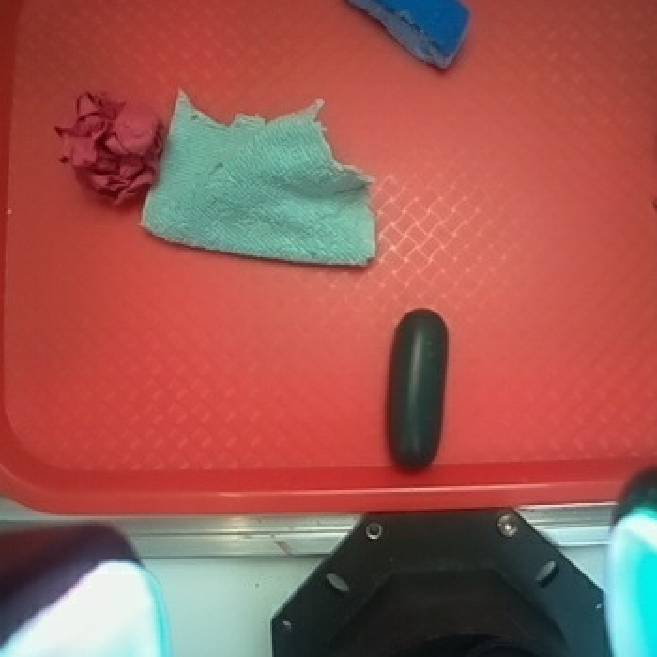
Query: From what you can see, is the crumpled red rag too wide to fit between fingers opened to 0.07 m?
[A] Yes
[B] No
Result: [B]
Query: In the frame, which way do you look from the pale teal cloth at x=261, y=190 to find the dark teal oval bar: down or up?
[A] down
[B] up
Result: [A]
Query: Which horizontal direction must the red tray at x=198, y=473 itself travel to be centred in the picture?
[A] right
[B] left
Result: [A]
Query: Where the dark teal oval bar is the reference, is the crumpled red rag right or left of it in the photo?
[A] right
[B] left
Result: [B]
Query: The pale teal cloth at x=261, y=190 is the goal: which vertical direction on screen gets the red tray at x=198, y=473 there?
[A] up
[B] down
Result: [A]
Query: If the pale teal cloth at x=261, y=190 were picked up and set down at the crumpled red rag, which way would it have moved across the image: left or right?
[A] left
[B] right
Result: [A]
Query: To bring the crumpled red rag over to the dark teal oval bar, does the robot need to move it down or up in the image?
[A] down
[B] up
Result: [A]
